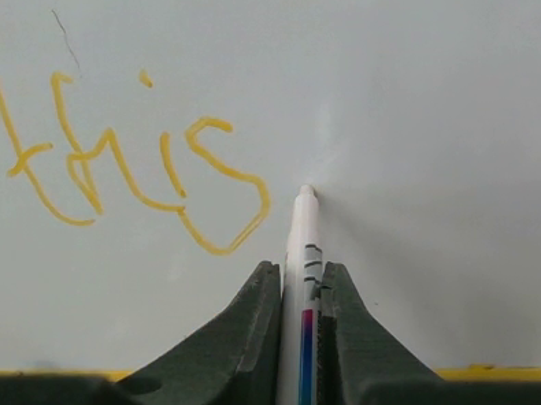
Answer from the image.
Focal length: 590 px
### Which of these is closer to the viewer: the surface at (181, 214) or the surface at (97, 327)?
The surface at (181, 214)

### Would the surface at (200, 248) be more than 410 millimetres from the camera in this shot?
No

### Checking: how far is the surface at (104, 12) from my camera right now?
186 millimetres

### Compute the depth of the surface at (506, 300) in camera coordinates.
191 millimetres

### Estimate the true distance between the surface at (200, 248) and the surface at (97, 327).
65 millimetres

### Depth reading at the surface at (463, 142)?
172 millimetres

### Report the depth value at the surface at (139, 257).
226 millimetres

